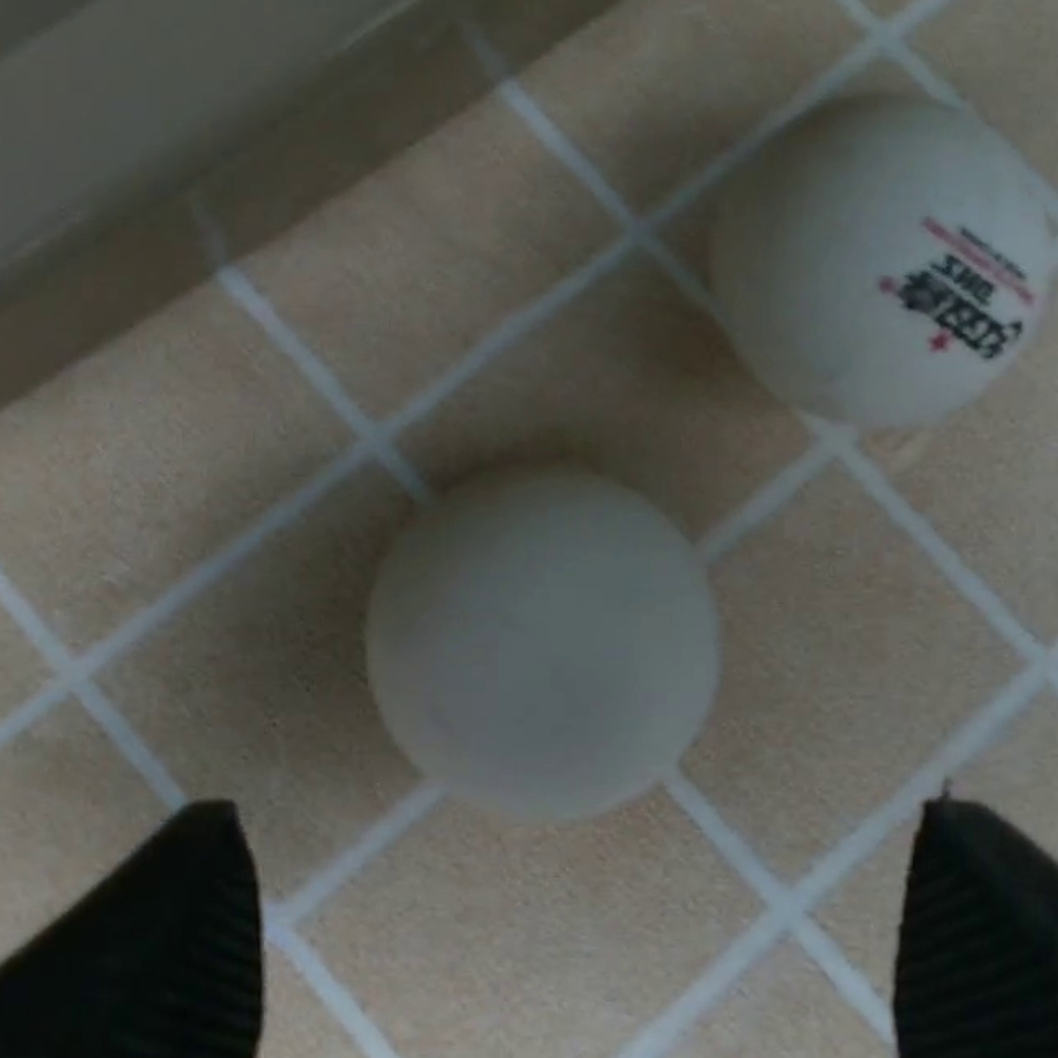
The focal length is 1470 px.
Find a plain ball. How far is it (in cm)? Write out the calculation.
Pixel: (546, 663)
Edge pixels: (367, 643), (718, 643)
Size in the image = 718 - 367 = 351 px
Physical size ≈ 4.0 cm
Depth = focal length * physical size / size in the image = 1470 * 4.0 / 351 = 16.8 cm
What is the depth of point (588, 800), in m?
0.165
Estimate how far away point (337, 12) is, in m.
0.112
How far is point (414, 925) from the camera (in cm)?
17.9
